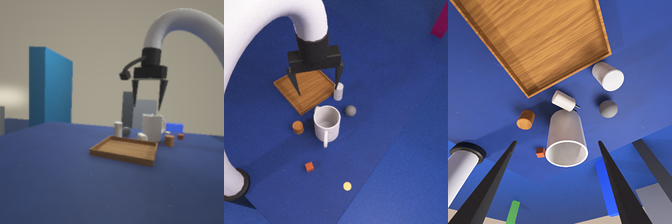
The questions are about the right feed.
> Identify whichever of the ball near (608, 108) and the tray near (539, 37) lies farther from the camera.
ball
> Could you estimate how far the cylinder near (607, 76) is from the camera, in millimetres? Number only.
156
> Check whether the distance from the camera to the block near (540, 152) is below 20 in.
Yep
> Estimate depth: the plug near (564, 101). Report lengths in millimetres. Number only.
225
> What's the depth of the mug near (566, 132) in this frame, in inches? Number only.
8.0
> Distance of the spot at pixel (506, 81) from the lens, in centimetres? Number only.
23.6
